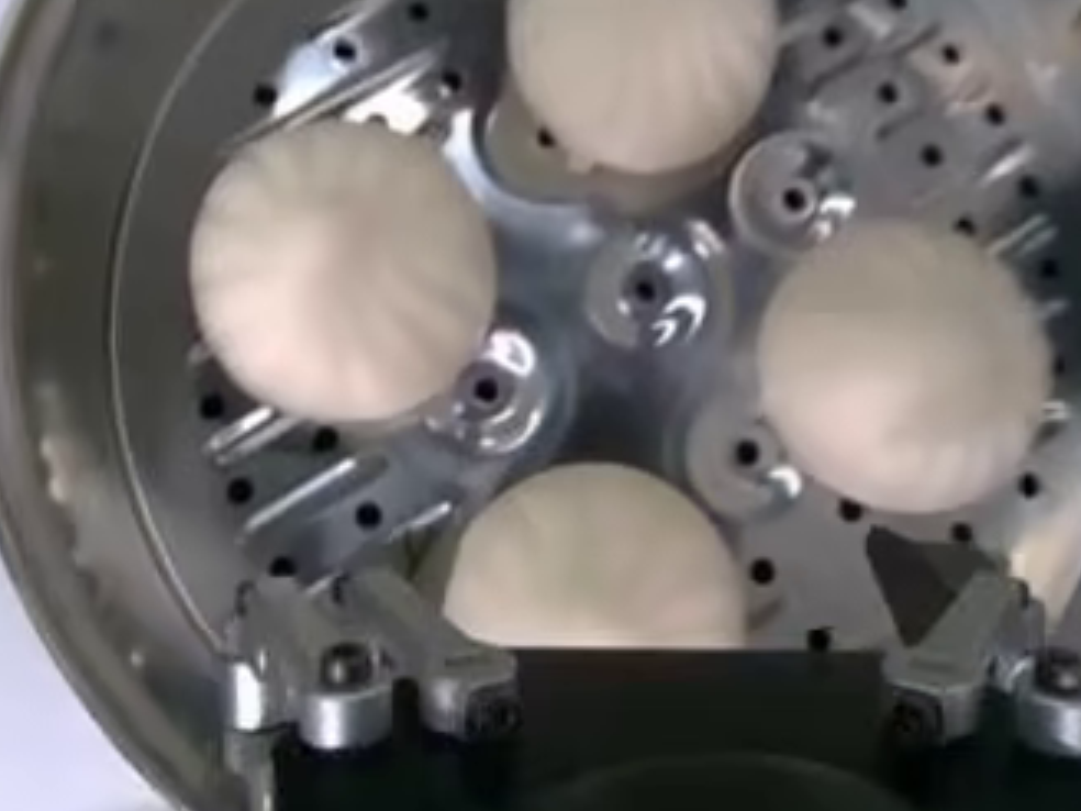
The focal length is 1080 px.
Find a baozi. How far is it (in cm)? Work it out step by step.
Location: (641, 28)
Opposite edges: (505, 31), (776, 31)
Apparent span = 776 − 505 = 271 px
True span ≈ 7.3 cm
Distance from the camera = focal length × true span / apparent span = 1080 × 7.3 / 271 = 29.1 cm
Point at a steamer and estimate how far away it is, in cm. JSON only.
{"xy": [41, 176], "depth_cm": 23.9}
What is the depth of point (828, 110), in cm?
31.4
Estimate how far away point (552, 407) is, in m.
0.29
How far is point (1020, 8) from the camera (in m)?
0.30
